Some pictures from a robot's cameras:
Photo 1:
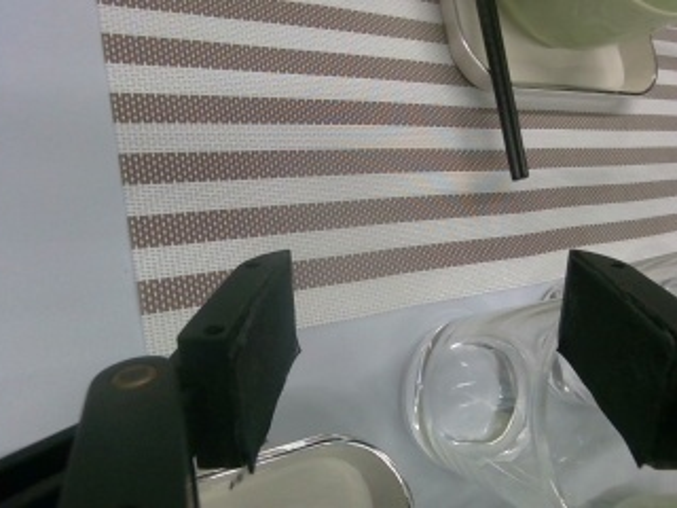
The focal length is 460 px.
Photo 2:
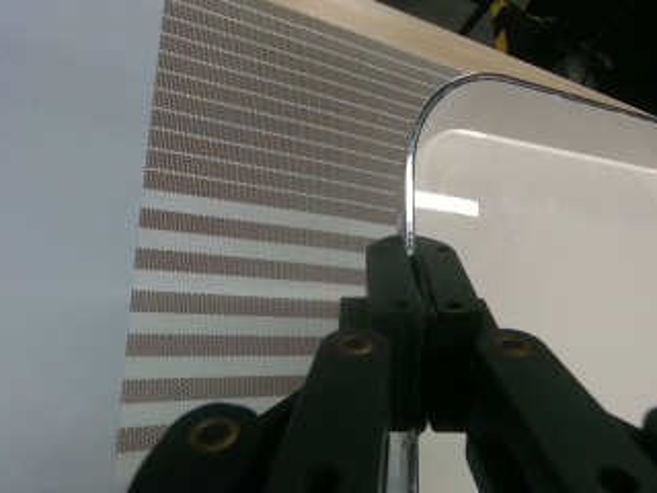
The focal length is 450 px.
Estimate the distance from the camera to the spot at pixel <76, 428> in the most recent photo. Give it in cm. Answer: ~21.8 cm
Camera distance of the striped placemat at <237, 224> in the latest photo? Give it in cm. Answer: ~27.0 cm
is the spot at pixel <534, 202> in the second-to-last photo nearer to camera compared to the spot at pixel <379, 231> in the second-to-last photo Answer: no
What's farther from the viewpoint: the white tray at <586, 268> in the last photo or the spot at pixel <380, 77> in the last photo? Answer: the spot at pixel <380, 77> in the last photo
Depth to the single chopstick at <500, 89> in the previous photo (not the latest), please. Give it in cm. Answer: ~20.6 cm
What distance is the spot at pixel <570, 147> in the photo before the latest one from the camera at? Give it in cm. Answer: ~24.9 cm
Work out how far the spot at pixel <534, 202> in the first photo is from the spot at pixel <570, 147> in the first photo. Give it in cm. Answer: ~4.8 cm
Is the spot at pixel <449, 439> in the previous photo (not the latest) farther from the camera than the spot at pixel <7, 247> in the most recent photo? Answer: no
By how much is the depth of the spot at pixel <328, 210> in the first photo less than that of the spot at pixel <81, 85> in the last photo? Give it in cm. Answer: 6.2 cm
